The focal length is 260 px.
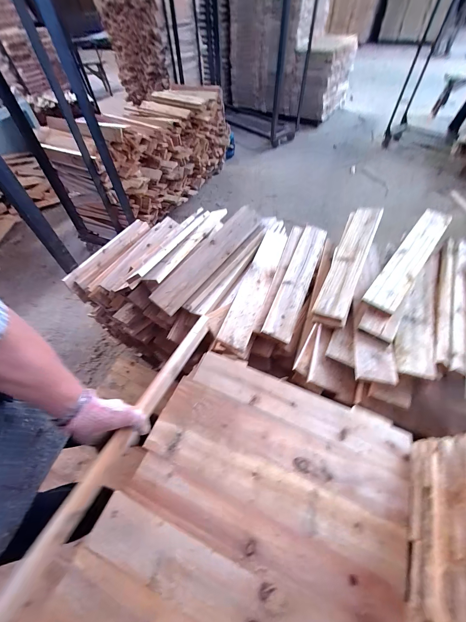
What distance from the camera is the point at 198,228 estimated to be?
1.02 m

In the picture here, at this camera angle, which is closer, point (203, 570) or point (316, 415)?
point (203, 570)

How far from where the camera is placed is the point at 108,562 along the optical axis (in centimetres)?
42.1

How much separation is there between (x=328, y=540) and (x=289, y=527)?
67 mm

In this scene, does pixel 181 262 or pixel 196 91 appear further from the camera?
pixel 196 91

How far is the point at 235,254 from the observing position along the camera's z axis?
0.91 metres

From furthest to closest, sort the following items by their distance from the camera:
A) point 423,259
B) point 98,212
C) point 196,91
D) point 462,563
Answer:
point 196,91
point 98,212
point 423,259
point 462,563

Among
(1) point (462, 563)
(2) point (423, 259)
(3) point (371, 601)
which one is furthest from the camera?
(2) point (423, 259)

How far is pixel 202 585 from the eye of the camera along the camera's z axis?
1.344 feet

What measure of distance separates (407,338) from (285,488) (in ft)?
1.52

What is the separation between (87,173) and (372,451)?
76.01 inches

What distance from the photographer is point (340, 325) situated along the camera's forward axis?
673mm

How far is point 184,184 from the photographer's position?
2.22 m

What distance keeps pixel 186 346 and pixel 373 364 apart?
0.44 m

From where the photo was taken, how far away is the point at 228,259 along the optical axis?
89.7 centimetres

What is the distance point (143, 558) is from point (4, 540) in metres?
0.28

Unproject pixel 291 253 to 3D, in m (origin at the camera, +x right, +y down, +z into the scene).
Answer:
(0.204, -0.199, 0.890)

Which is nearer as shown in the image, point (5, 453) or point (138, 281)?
point (5, 453)

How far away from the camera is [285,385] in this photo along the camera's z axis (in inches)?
23.38

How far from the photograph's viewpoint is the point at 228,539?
0.44 m

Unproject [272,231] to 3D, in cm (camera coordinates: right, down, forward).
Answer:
(14.5, -29.4, 95.1)

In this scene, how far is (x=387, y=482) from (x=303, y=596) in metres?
0.24

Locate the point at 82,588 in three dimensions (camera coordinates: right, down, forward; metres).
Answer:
(-0.238, 0.437, 0.406)
